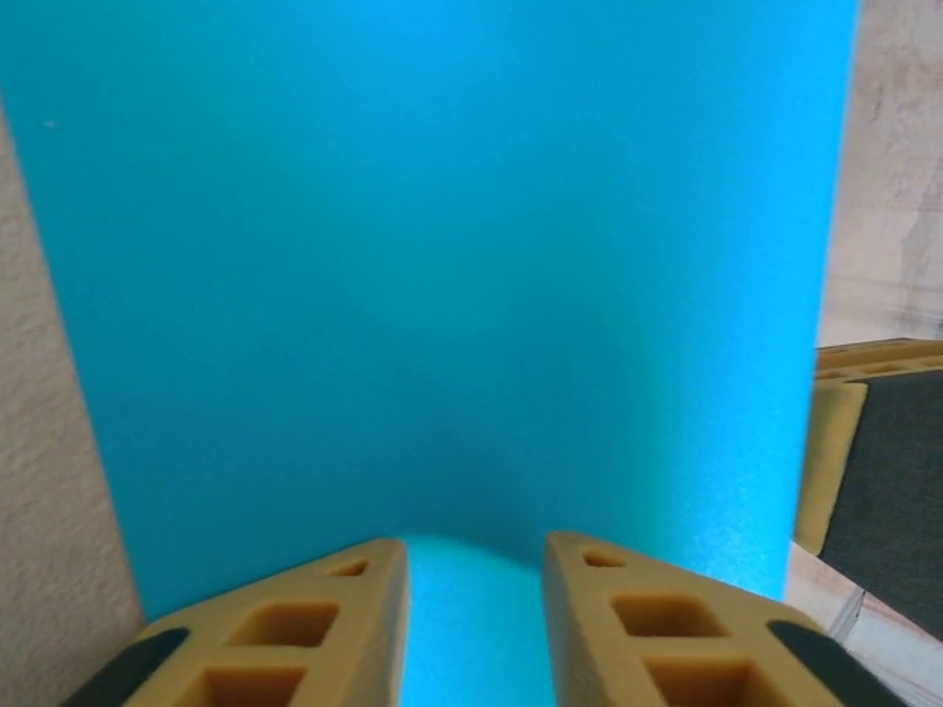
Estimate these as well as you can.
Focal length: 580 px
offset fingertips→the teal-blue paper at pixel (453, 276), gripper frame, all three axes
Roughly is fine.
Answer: left by 0 inches, up by 2 inches, forward by 0 inches
